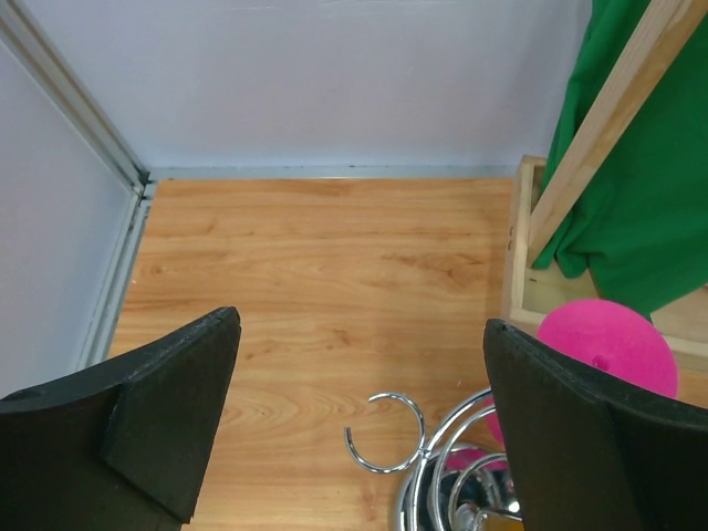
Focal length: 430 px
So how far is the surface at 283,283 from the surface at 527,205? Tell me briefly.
The surface at 283,283 and the surface at 527,205 sit about 321 mm from each other.
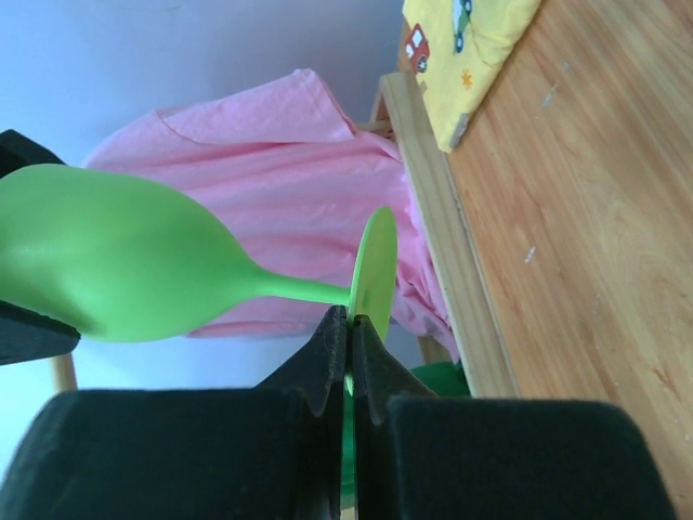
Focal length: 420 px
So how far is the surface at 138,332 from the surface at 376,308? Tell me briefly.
The surface at 138,332 and the surface at 376,308 sit about 101 mm from each other.
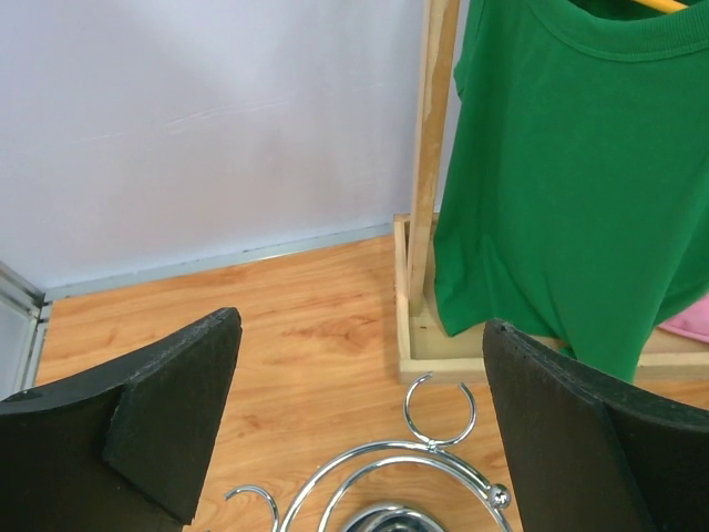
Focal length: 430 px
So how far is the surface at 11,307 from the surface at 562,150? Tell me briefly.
The surface at 11,307 and the surface at 562,150 sit about 750 mm from each other.
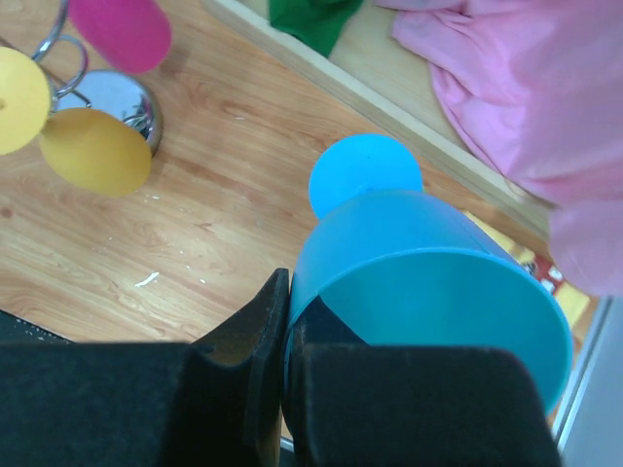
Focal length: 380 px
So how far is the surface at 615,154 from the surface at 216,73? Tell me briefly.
The surface at 615,154 and the surface at 216,73 sit about 452 mm from each other.
